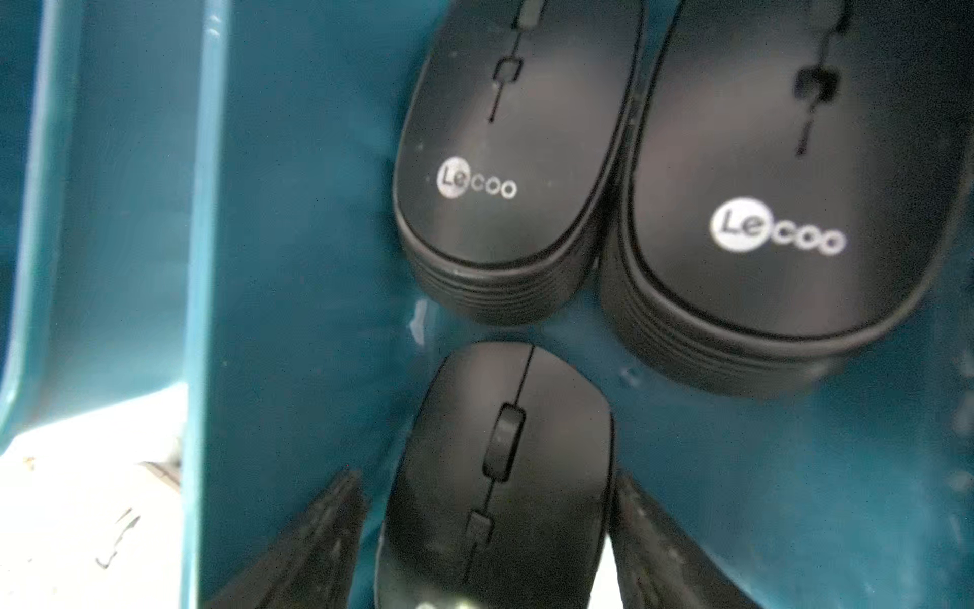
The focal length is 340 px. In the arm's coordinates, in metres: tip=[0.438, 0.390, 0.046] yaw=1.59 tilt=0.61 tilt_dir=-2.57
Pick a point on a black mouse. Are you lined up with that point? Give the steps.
Black mouse: pixel (500, 475)
Spot straight below the gripper: (485, 494)
Gap right in the picture ≈ 0.005 m
Gap up in the picture ≈ 0.007 m
Picture right, in the arm's axes = (cos(yaw), sin(yaw)) = (cos(1.59), sin(1.59)) = (-0.019, 1.000)
Picture up, in the arm's axes = (-sin(yaw), cos(yaw)) = (-1.000, -0.019)
Move = gap right × picture right + gap up × picture up = 0.005 × (-0.019, 1.000) + 0.007 × (-1.000, -0.019) = (-0.007, 0.005) m
Goal = tip + move = (0.438, 0.390) + (-0.007, 0.005) = (0.431, 0.395) m
Length of the move = √((-0.007)² + 0.005²) = 0.009 m
Lined up (within 0.02 m)? 0.009 < 0.02, so yes
